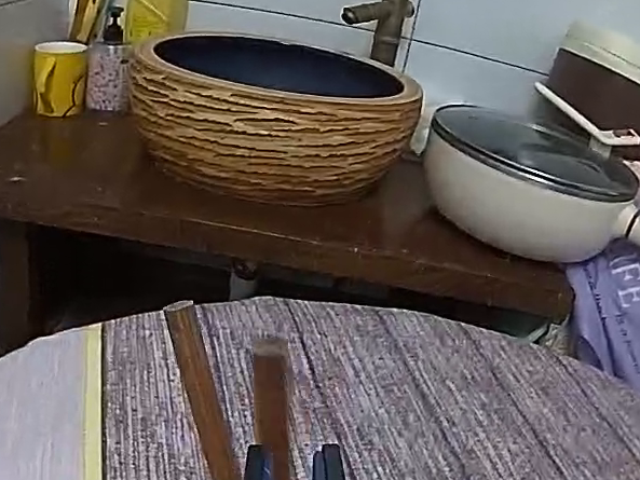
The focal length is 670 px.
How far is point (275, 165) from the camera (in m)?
0.74
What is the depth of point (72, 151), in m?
0.86
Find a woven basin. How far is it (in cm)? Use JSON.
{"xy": [236, 114], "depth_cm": 70.7}
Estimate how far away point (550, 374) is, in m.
0.58
